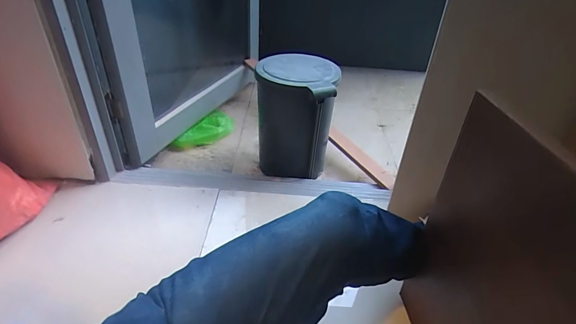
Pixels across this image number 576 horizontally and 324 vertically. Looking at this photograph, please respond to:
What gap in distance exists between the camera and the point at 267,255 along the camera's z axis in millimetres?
396

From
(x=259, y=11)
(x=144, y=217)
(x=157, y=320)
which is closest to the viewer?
(x=157, y=320)

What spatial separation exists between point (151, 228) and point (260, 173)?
0.391 metres

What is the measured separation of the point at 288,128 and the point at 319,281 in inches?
26.83

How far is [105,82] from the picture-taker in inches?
37.80

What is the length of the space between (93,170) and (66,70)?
0.295 meters

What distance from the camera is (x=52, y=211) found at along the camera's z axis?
922 mm

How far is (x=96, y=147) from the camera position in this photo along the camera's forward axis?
99.1cm

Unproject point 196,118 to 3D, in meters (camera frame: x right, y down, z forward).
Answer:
(-0.373, -0.179, 1.392)

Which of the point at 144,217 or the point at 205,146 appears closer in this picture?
the point at 144,217

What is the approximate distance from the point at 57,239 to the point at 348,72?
1671 millimetres

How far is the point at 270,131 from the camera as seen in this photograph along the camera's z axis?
108.0 centimetres

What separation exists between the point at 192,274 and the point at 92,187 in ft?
2.532

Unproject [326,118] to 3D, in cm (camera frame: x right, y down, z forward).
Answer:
(11.6, -13.0, 103.0)

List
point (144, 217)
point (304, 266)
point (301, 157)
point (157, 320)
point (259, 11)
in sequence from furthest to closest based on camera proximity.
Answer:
point (259, 11) → point (301, 157) → point (144, 217) → point (304, 266) → point (157, 320)

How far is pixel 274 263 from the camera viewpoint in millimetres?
392

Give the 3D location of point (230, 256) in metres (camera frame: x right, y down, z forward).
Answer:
(-0.068, 0.113, 0.407)

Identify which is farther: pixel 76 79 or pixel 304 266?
pixel 76 79

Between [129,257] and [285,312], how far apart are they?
63.6 centimetres

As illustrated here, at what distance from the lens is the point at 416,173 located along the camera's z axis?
837 millimetres

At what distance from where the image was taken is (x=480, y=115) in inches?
18.66

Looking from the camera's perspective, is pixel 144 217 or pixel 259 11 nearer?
pixel 144 217

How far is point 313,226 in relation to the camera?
0.411m
